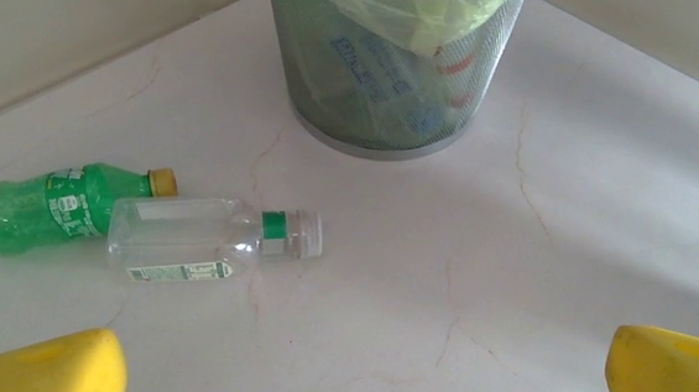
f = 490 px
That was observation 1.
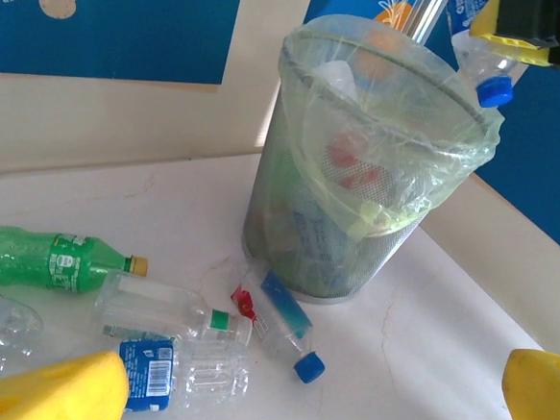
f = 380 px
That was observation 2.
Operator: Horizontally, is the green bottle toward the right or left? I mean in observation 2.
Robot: left
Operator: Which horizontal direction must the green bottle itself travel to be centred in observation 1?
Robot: right
